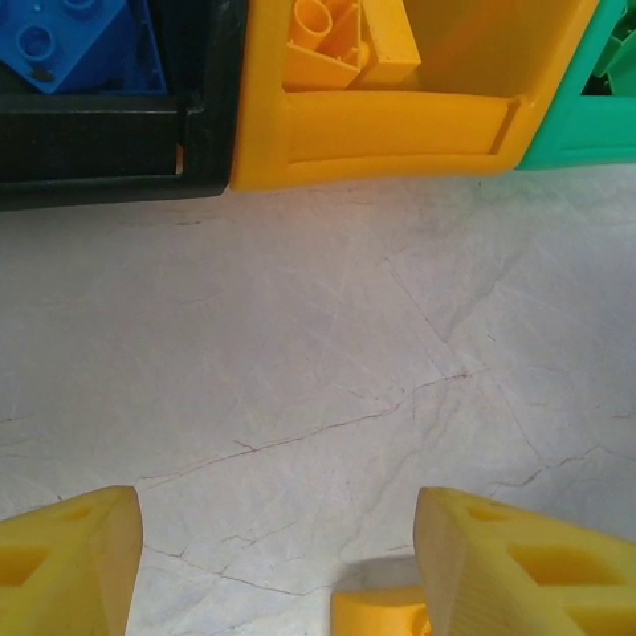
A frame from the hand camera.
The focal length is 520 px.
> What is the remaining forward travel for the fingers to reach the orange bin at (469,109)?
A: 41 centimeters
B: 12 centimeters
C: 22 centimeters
B
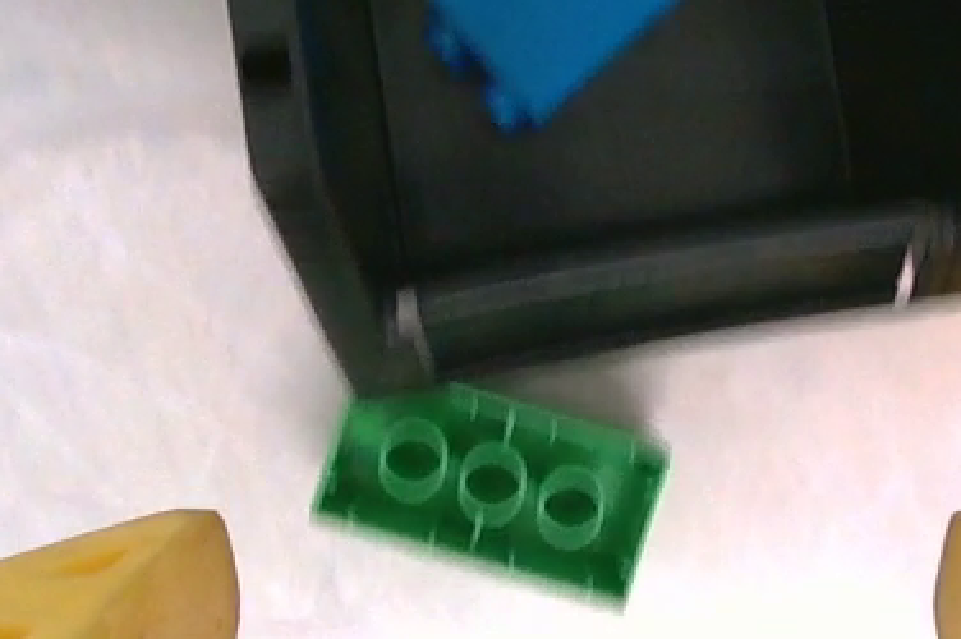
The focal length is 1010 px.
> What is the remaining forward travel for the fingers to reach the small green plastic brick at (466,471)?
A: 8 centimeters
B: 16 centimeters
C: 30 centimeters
A
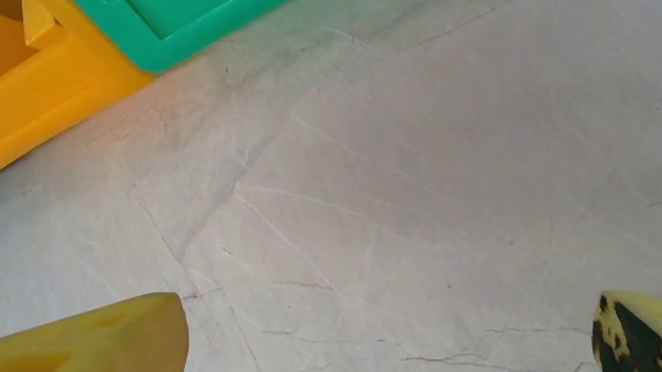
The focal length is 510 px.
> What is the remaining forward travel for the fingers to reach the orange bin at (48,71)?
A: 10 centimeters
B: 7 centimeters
A
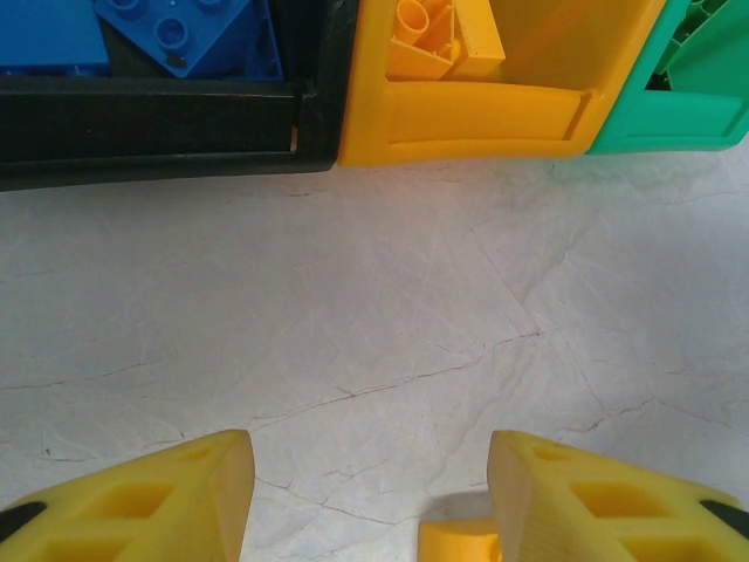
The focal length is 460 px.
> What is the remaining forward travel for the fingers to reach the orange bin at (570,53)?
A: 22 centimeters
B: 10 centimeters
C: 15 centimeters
C
